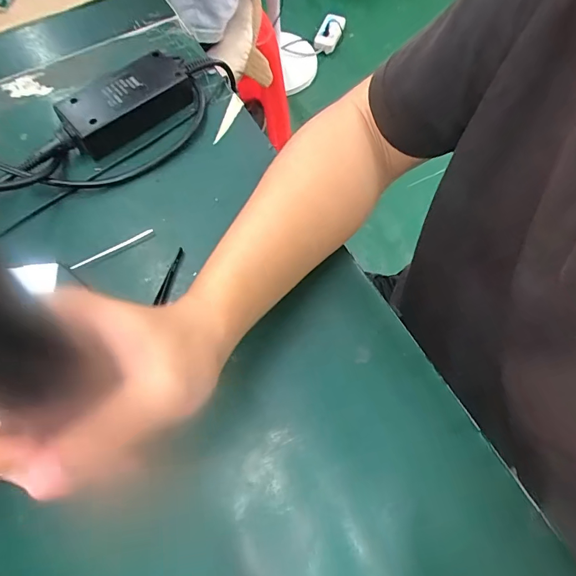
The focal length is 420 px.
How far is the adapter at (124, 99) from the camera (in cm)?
39.4
